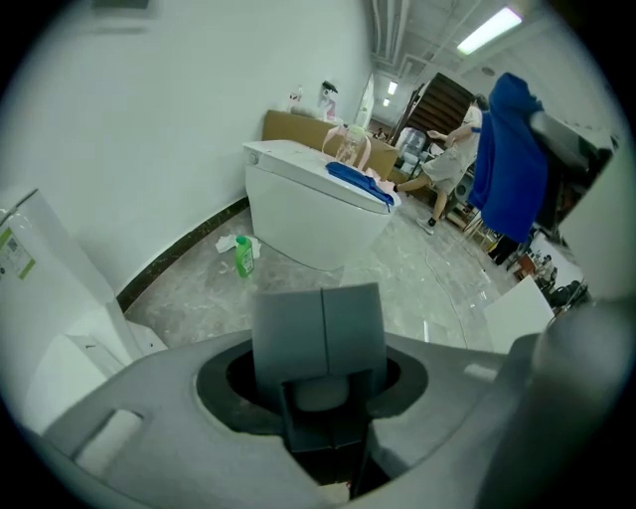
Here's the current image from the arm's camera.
Order the spot at pixel (x=302, y=198) and the spot at pixel (x=388, y=245) by distance to the camera: which is closest?

The spot at pixel (x=302, y=198) is nearer.

Who's farther from the camera here, the spot at pixel (x=233, y=308) or the spot at pixel (x=190, y=244)?

The spot at pixel (x=190, y=244) is more distant.

Let me know the depth of the spot at pixel (x=394, y=256).

Its depth is about 1091 mm.

How do the spot at pixel (x=423, y=148) and the spot at pixel (x=194, y=273) compare, which is closer to the camera?

The spot at pixel (x=194, y=273) is nearer.

Distance, the spot at pixel (x=388, y=245) to the spot at pixel (x=423, y=148)?

That's roughly 3745 mm.

How far would I have to move to get from the spot at pixel (x=194, y=273) to the spot at pixel (x=302, y=198) in a straight line?

Around 617 mm, point to point.

What's the spatial distance between the spot at pixel (x=190, y=244) and the spot at pixel (x=233, y=308)?

approx 443 mm

